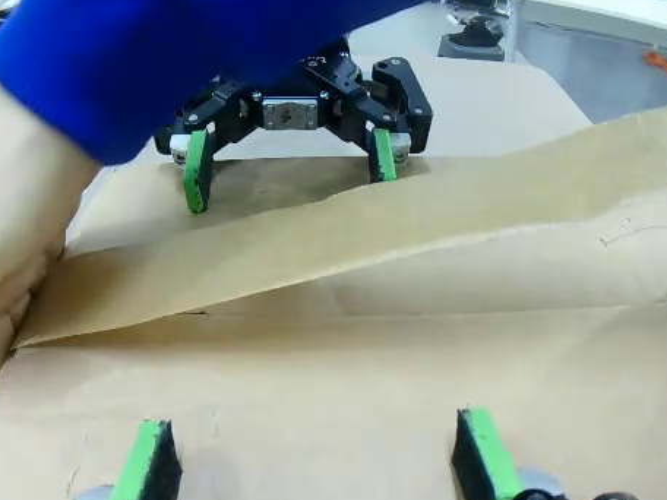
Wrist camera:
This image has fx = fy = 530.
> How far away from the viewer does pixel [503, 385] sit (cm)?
16.5cm
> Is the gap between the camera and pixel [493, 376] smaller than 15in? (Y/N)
Y
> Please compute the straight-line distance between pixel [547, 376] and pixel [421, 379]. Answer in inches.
1.7in
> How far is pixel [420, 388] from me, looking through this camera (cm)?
16.5cm
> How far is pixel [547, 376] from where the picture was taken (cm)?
16.7cm
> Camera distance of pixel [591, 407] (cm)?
15.6cm
